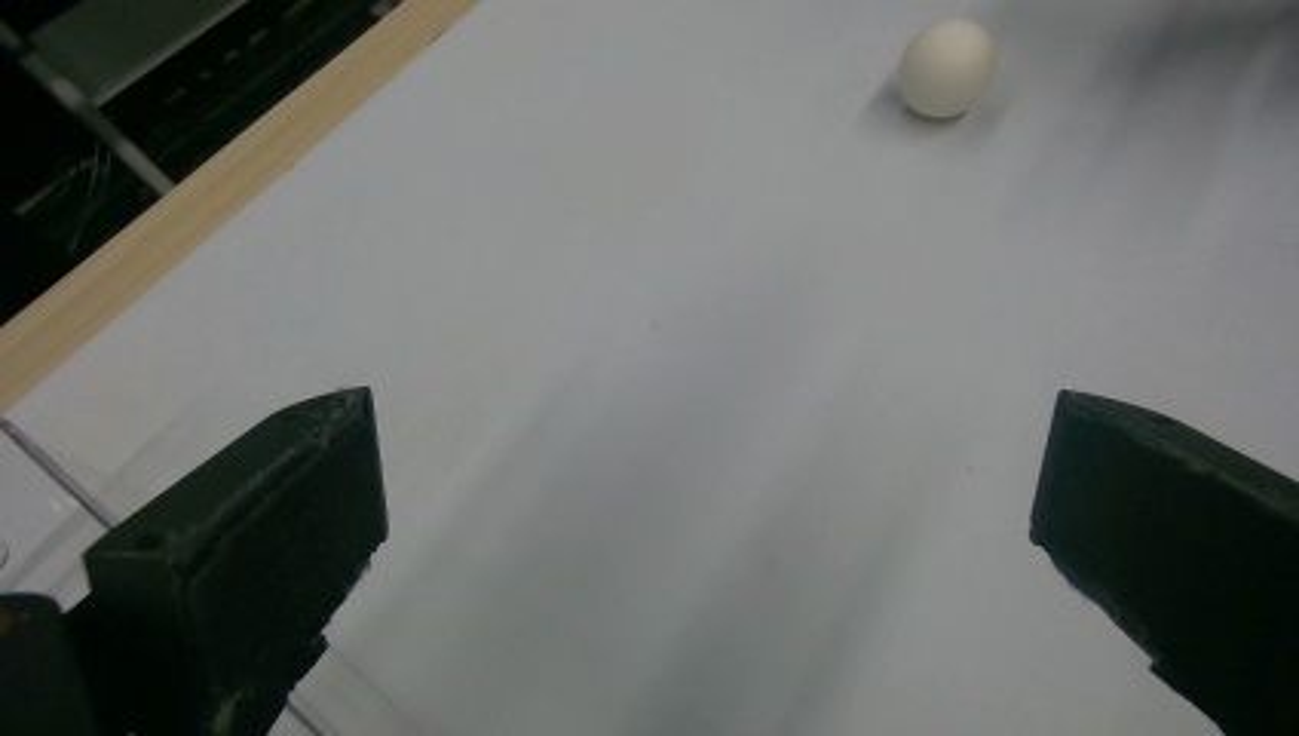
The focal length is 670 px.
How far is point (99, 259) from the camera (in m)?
0.395
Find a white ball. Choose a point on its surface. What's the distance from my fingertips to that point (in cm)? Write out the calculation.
Where the fingertips would meet: at (706, 412), depth ≈ 11.4 cm
White ball: at (948, 56), depth ≈ 28.1 cm
Ahead = object depth - fingertip depth = 28.1 - 11.4 = 16.7 cm
Right of the fingertips ≈ 11.7 cm
Down from the fingertips ≈ -14.0 cm
Straight-line distance = √(ahead² + right² + down²) = √(16.7² + 11.7² + (-14.0)²) = 24.7 cm
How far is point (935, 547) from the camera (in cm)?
21.4
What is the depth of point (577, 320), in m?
0.289
